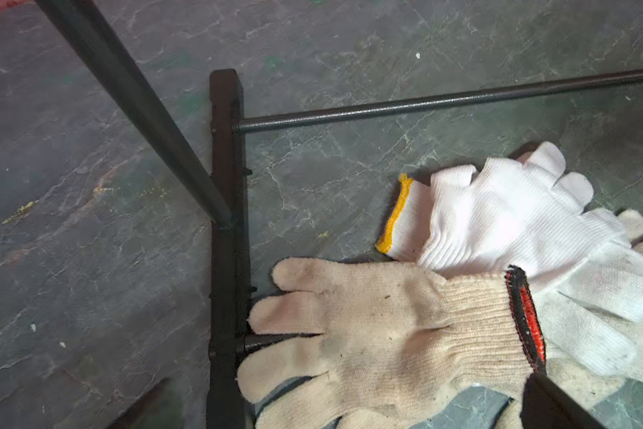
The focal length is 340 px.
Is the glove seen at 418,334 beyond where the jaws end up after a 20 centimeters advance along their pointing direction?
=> no
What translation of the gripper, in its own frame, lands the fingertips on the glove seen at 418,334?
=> Move the gripper 49 millimeters to the right, 112 millimeters down and 122 millimeters forward.
